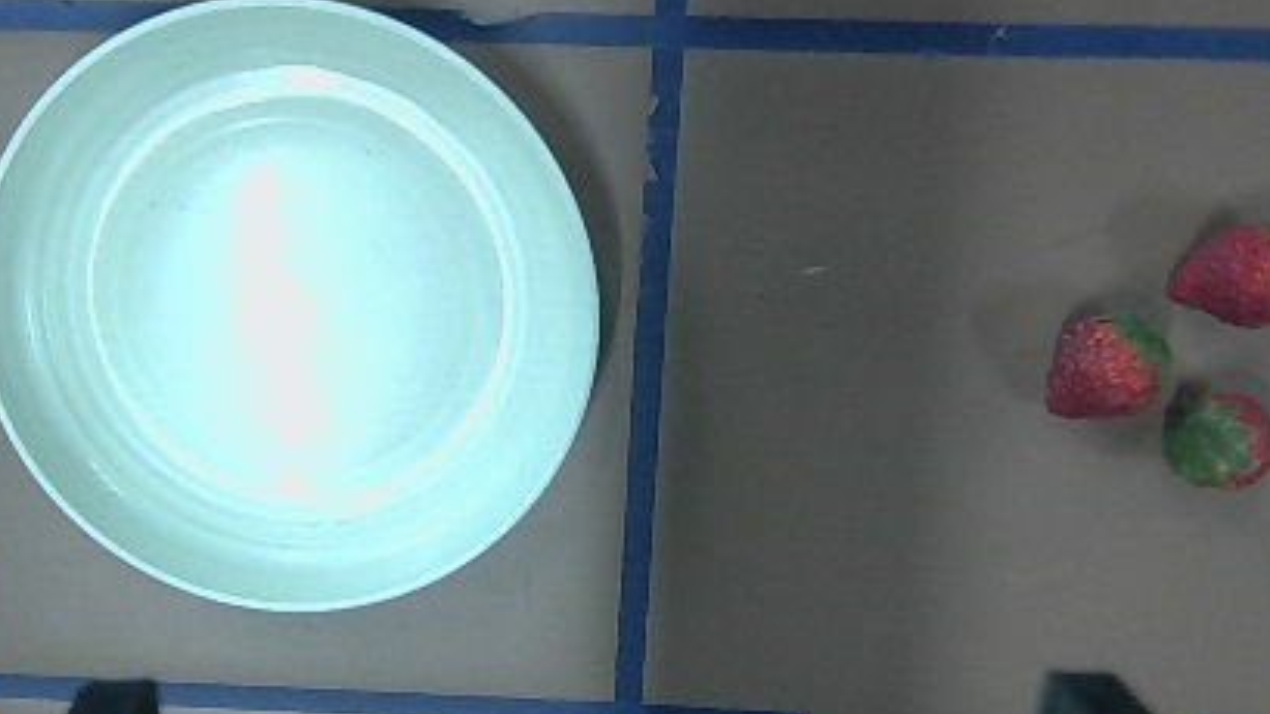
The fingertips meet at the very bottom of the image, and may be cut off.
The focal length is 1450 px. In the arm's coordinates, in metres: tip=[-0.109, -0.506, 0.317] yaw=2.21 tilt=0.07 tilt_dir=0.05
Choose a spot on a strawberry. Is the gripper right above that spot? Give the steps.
Strawberry: at (1243, 277)
Going straight down, the gripper lands at: (586, 233)
Gap right in the image ≈ 0.195 m
Gap up in the image ≈ -0.013 m
Image right, in the arm's axes = (cos(yaw), sin(yaw)) = (cos(2.21), sin(2.21)) = (-0.597, 0.803)
Image up, in the arm's axes = (-sin(yaw), cos(yaw)) = (-0.803, -0.597)
Move = gap right · image right + gap up · image up = 0.195 · (-0.597, 0.803) + (-0.013) · (-0.803, -0.597) = (-0.106, 0.164) m
Target = tip + move = (-0.109, -0.506) + (-0.106, 0.164) = (-0.215, -0.342) m
Distance to move = √((-0.106)² + 0.164²) = 0.195 m
Lined up (within 0.02 m)? 0.195 ≥ 0.02, so no
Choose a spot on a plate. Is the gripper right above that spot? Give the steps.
Plate: at (284, 287)
Going straight down, the gripper lands at: (586, 233)
Gap right in the image ≈ -0.098 m
Gap up in the image ≈ -0.019 m
Image right, in the arm's axes = (cos(yaw), sin(yaw)) = (cos(2.21), sin(2.21)) = (-0.597, 0.803)
Image up, in the arm's axes = (-sin(yaw), cos(yaw)) = (-0.803, -0.597)
Move = gap right · image right + gap up · image up = -0.098 · (-0.597, 0.803) + (-0.019) · (-0.803, -0.597) = (0.074, -0.067) m
Target = tip + move = (-0.109, -0.506) + (0.074, -0.067) = (-0.035, -0.573) m
Distance to move = √(0.074² + (-0.067)²) = 0.100 m
Lined up (within 0.02 m)? 0.100 ≥ 0.02, so no
